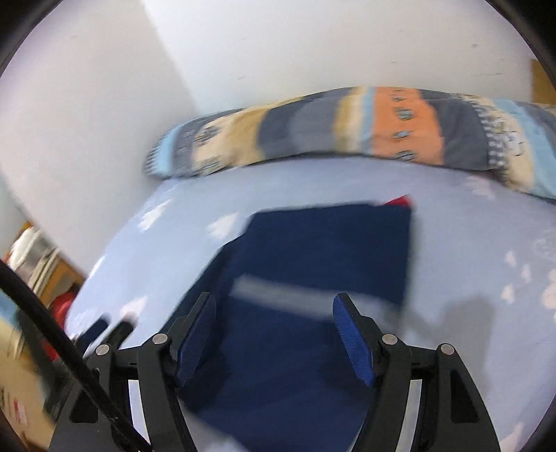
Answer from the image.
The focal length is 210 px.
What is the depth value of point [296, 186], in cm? That's 47.0 cm.
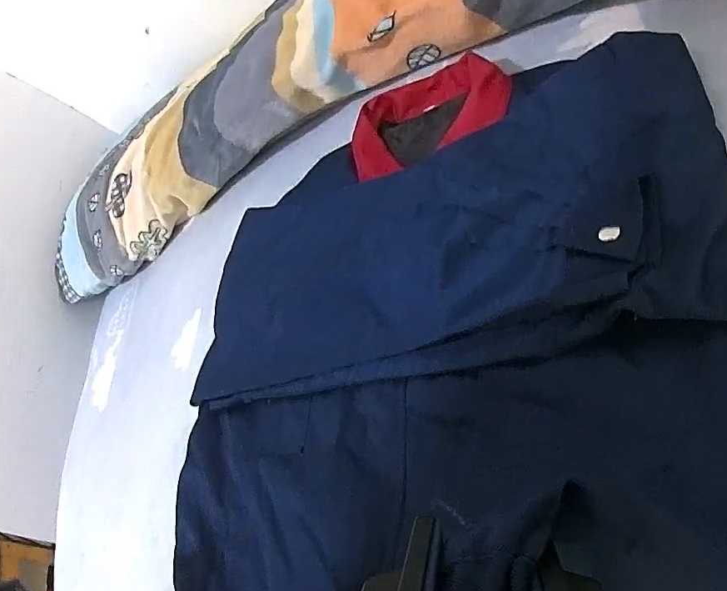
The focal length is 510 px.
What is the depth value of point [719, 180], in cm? That's 23.6 cm.
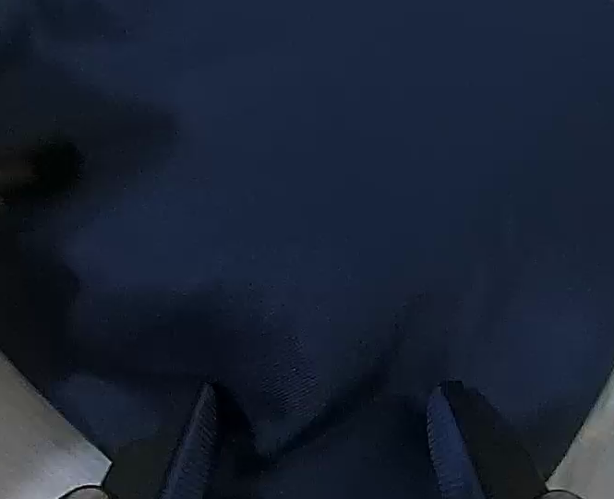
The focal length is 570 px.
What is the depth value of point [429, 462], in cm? That's 11.3 cm.
